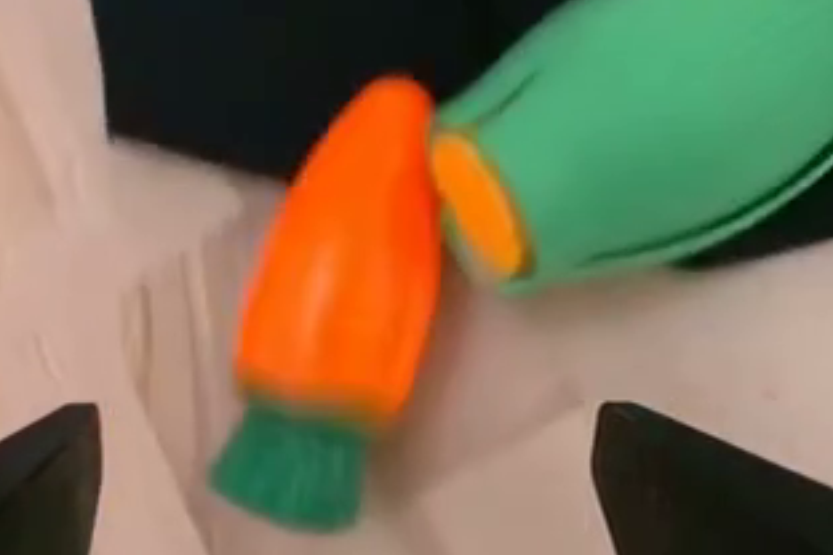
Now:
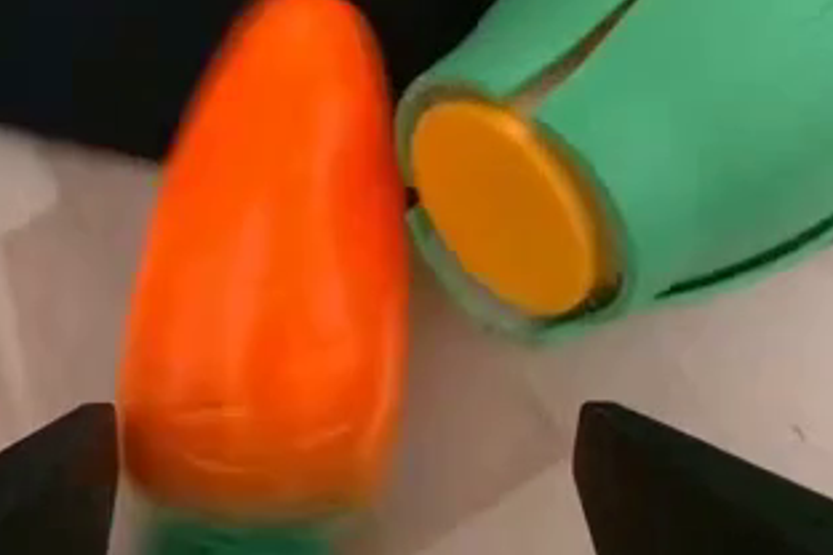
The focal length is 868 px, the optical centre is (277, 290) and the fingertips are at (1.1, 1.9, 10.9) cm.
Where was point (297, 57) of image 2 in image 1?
[378, 123]
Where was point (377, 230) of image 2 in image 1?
[420, 228]
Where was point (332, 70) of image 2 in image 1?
[399, 131]
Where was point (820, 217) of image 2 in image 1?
[713, 215]
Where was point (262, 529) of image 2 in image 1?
[319, 425]
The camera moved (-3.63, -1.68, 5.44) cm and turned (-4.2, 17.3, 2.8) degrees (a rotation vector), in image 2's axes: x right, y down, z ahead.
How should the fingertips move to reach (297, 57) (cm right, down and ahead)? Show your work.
Match in image 1: (378, 123)
Lens distortion: small
With the camera's turn undone = (378, 123) rotated by (4.2, -17.3, -2.8) degrees = (103, 55)
Disparity in x = 103 − 297 = -194 px
Pixels from centre = 103 − 277 = -174 px
Depth = (focal length × move right − pixels from centre × move ahead) ÷ disparity = (868 × (-3.63) − (-174) × 5.44) ÷ (-194) = (-3150.84 − (-946.56)) ÷ (-194) = -2204.28 ÷ (-194) = 11.4 cm
Right of the camera = (x − centre x) × depth ÷ focal length = (297 − 277) × 11.4 ÷ 868 = 0.3 cm
Down from the camera = (y − centre y) × depth ÷ focal length = (57 − 290) × 11.4 ÷ 868 = -3.1 cm
From the fingertips = (right, down, depth) − fingertips = (0.3, -3.1, 11.4) − (1.1, 1.9, 10.9) = (-0.8, -5.0, 0.5) cm
Would the fingertips close on that exact spot? no
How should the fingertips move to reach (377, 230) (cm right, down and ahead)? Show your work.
Match in image 1: (420, 228)
Lens distortion: small
With the camera's turn undone = (420, 228) rotated by (4.2, -17.3, -2.8) degrees = (151, 163)
Disparity in x = 151 − 377 = -226 px
Pixels from centre = 151 − 277 = -126 px
Depth = (focal length × move right − pixels from centre × move ahead) ÷ disparity = (868 × (-3.63) − (-126) × 5.44) ÷ (-226) = (-3150.84 − (-685.44)) ÷ (-226) = -2465.4 ÷ (-226) = 10.9 cm
Right of the camera = (x − centre x) × depth ÷ focal length = (377 − 277) × 10.9 ÷ 868 = 1.3 cm
Down from the camera = (y − centre y) × depth ÷ focal length = (230 − 290) × 10.9 ÷ 868 = -0.8 cm
From the fingertips = (right, down, depth) − fingertips = (1.3, -0.8, 10.9) − (1.1, 1.9, 10.9) = (0.2, -2.7, 0.0) cm
Would the fingertips close on that exact spot? no
